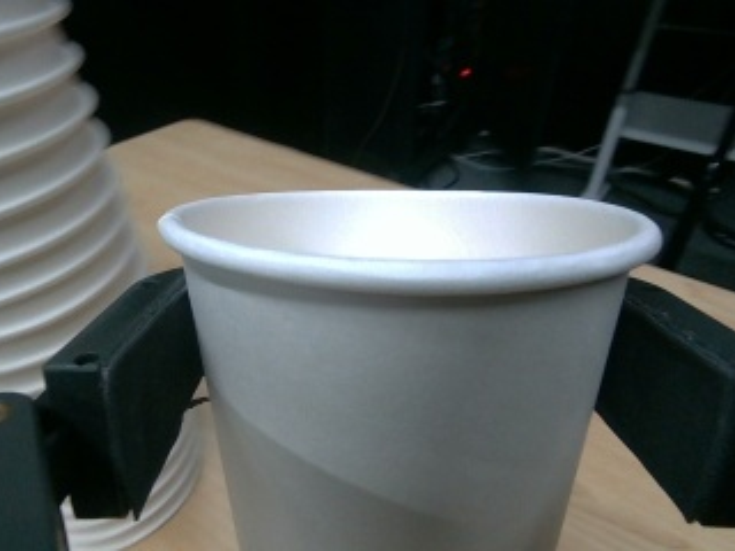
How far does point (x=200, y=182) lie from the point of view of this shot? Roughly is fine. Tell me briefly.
About 21 inches from the camera.
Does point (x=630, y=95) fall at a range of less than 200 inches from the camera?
Yes
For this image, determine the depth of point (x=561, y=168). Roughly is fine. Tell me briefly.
Roughly 80 inches.
